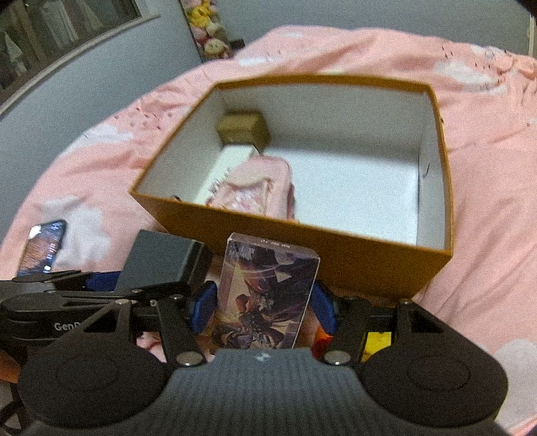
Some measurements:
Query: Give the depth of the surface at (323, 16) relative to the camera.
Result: Seen from the camera, the surface at (323, 16) lies at a depth of 127.3 cm.
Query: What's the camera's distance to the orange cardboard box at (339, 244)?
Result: The range from the camera to the orange cardboard box at (339, 244) is 16.3 cm.
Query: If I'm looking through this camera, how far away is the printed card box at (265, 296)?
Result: Looking through the camera, the printed card box at (265, 296) is about 13.4 cm away.
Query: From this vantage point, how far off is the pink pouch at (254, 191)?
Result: In camera coordinates, the pink pouch at (254, 191) has a depth of 27.0 cm.
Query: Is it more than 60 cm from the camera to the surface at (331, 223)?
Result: no
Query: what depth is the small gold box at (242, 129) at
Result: The scene depth at the small gold box at (242, 129) is 33.2 cm.
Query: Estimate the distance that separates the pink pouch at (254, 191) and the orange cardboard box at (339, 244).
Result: distance from the pink pouch at (254, 191) to the orange cardboard box at (339, 244) is roughly 13.2 cm
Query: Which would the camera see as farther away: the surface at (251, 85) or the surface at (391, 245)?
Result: Of the surface at (251, 85) and the surface at (391, 245), the one farther from the camera is the surface at (251, 85).
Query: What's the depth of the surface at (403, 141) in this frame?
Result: From where the picture was taken, the surface at (403, 141) is about 29.1 cm away.
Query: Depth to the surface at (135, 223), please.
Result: The depth of the surface at (135, 223) is 27.7 cm.
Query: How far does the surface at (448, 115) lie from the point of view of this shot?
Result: Relative to the camera, the surface at (448, 115) sits at a depth of 31.3 cm.
